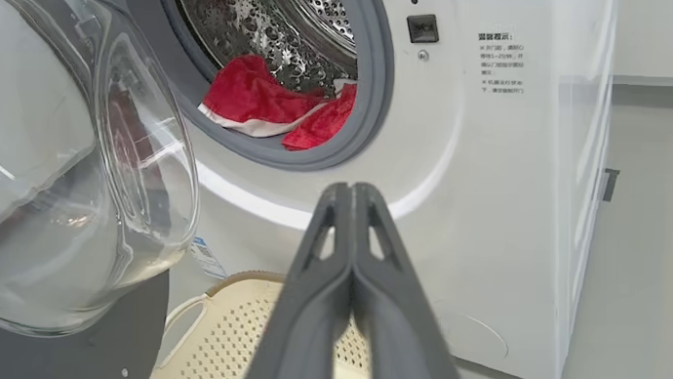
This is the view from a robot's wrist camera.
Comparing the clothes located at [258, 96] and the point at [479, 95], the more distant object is the clothes located at [258, 96].
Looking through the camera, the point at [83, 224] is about 287 mm away.
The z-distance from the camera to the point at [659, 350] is 552 mm.
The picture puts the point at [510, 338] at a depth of 492 mm.
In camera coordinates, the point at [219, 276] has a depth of 759 mm.
